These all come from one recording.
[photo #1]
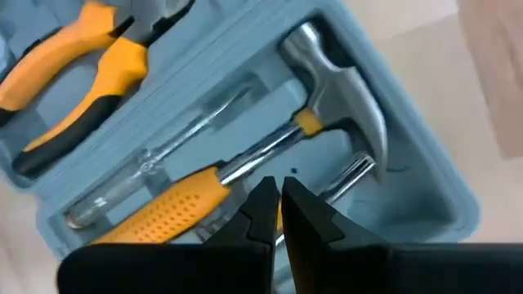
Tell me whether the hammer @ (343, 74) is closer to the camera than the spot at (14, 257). yes
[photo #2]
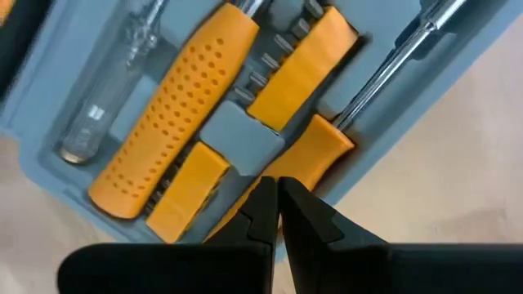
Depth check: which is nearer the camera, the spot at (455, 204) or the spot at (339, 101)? the spot at (339, 101)
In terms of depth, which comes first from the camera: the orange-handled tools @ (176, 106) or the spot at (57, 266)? the orange-handled tools @ (176, 106)
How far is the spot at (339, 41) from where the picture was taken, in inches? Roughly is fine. approx. 4 in
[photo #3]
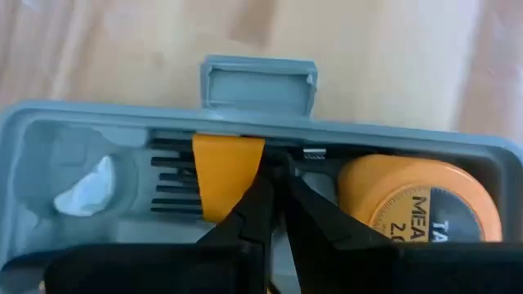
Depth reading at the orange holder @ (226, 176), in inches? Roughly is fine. approx. 4 in
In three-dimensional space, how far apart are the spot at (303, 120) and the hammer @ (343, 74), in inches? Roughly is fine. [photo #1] approx. 1 in
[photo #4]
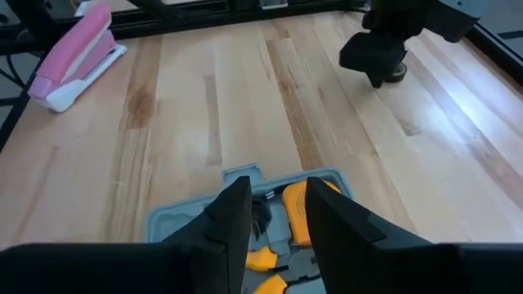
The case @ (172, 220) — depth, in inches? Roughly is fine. approx. 11 in
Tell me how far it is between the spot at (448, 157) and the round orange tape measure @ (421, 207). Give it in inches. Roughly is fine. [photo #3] approx. 1 in
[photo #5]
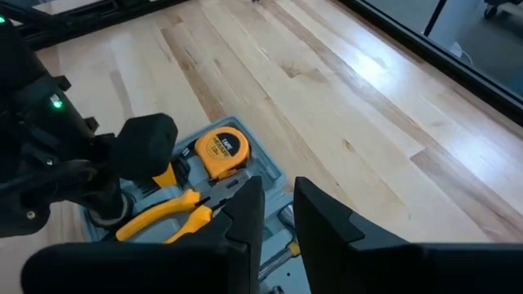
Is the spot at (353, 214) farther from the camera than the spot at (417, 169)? no
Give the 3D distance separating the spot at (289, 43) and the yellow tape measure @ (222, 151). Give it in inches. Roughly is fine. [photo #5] approx. 10 in
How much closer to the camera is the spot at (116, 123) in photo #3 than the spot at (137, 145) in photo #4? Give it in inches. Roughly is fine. 10 in
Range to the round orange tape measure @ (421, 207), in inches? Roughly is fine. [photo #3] approx. 4 in
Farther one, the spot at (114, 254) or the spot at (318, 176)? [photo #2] the spot at (318, 176)
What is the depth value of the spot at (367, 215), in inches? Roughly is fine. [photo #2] approx. 5 in
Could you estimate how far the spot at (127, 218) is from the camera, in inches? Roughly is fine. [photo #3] approx. 4 in
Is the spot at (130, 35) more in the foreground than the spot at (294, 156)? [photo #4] no
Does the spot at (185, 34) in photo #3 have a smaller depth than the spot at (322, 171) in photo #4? yes
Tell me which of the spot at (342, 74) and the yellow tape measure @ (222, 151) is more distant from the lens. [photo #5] the spot at (342, 74)
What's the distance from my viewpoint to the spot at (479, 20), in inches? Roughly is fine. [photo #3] approx. 5 in
